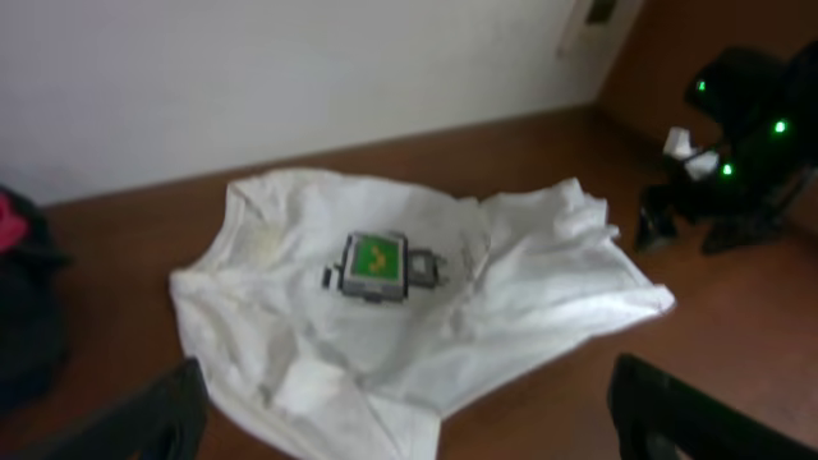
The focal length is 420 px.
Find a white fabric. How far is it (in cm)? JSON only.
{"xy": [339, 372], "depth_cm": 39.2}
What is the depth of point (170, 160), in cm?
55.3
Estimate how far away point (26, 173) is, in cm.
47.2
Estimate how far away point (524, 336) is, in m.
0.47
